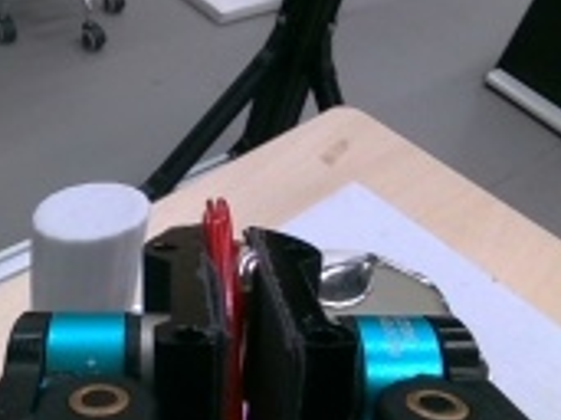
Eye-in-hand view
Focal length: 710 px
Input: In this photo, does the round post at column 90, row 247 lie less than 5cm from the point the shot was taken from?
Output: No.
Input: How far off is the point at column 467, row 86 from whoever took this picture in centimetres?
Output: 211
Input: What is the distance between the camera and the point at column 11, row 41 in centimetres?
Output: 170
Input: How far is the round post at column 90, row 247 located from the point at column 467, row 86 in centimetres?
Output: 210
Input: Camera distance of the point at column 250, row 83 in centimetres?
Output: 138
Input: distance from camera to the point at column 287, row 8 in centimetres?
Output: 135
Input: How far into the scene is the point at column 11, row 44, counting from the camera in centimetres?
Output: 169
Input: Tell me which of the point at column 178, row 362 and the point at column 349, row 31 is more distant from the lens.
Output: point at column 349, row 31
